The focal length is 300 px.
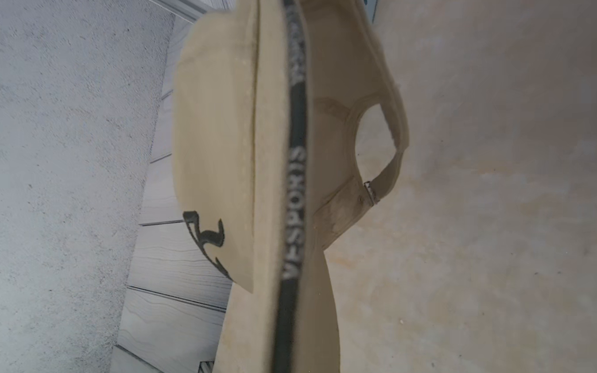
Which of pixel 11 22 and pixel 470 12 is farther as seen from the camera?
pixel 11 22

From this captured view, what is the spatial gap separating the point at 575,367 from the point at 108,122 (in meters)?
0.70

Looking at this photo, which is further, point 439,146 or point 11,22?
point 11,22

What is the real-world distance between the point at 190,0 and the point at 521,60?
57.6cm

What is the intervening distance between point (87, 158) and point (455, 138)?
601 millimetres

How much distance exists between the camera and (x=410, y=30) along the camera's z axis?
0.40 metres

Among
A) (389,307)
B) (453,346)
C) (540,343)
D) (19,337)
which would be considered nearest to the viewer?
(540,343)

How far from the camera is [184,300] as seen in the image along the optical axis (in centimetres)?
62.9

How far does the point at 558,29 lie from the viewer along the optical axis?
0.904 ft

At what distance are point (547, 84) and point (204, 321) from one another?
675mm

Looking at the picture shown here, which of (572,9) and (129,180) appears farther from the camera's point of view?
(129,180)

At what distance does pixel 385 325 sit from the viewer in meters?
0.31

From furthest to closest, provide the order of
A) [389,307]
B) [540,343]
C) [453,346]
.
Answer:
[389,307], [453,346], [540,343]

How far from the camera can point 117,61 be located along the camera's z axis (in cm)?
57.5

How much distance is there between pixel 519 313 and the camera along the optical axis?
0.23m

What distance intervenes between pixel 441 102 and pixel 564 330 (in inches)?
8.33

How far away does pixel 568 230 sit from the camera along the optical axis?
0.23m

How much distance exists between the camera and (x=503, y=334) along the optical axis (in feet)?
0.77

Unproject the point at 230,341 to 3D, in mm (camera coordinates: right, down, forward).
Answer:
(-143, 305, 578)

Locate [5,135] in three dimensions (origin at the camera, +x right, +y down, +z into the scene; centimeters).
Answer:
(-50.7, -8.4, 46.6)

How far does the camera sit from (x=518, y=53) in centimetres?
29.3

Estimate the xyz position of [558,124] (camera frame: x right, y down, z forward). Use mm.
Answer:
(187, -39, 253)

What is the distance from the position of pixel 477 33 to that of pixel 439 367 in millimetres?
292
